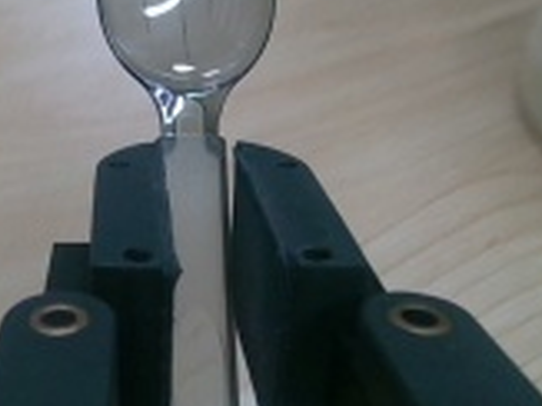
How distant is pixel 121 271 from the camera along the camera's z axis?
76mm

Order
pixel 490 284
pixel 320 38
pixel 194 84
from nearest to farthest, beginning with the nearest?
1. pixel 194 84
2. pixel 490 284
3. pixel 320 38

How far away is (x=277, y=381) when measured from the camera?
8.3cm

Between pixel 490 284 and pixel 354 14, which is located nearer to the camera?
pixel 490 284

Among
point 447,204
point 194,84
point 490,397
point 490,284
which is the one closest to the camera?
point 490,397

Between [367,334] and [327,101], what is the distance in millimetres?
232

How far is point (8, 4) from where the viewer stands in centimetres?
29.9

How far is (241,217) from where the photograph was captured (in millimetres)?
96

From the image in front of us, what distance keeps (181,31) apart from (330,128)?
187 millimetres

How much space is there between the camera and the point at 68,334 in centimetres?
6.6

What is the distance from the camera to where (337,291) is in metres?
0.079

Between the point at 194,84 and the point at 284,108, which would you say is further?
the point at 284,108

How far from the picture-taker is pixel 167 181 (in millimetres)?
98

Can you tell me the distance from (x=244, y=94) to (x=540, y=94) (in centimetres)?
11.3

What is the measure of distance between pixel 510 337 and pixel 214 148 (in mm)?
169

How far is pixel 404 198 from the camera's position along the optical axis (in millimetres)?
273

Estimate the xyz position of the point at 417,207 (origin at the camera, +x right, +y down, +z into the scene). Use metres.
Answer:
(0.050, 0.001, 0.271)

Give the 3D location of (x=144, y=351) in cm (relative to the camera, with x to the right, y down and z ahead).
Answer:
(-1.4, 1.6, 7.9)

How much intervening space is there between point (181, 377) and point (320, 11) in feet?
0.906

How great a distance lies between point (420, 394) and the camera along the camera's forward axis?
64 millimetres

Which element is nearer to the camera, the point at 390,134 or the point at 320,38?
the point at 390,134

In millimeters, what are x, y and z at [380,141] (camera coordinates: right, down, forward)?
(40, -24, 291)
